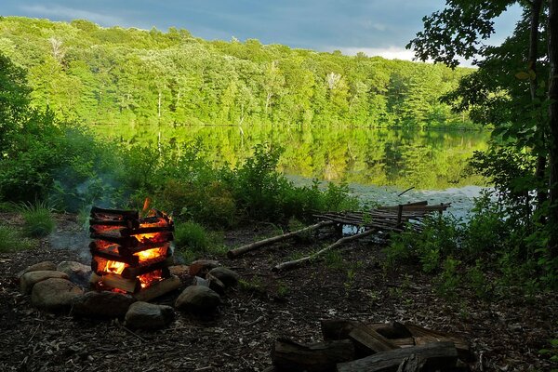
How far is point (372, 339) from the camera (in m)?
3.240
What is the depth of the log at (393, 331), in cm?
363.7
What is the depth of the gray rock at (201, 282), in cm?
508.6
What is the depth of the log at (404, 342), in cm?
343.9
